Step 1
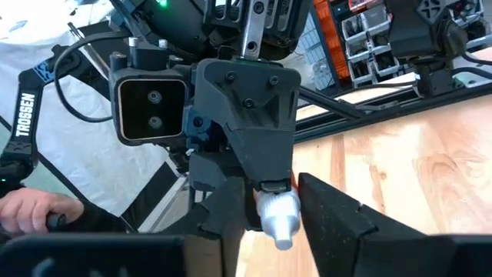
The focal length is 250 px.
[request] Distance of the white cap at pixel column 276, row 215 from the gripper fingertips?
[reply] 0.8 in.
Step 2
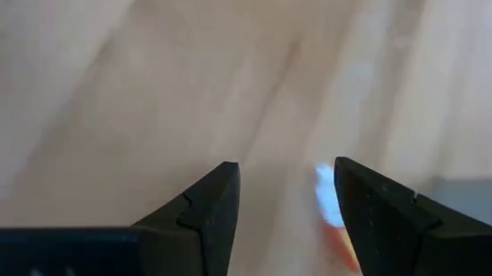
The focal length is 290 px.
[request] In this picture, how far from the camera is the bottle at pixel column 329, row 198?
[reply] 5.5 in.
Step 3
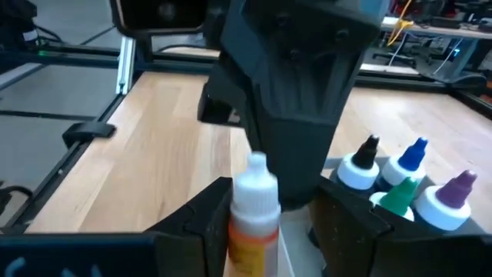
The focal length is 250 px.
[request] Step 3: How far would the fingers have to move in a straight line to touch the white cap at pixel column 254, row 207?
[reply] 1.2 in.
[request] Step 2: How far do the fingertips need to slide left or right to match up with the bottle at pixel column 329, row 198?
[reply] Right 0.9 in.
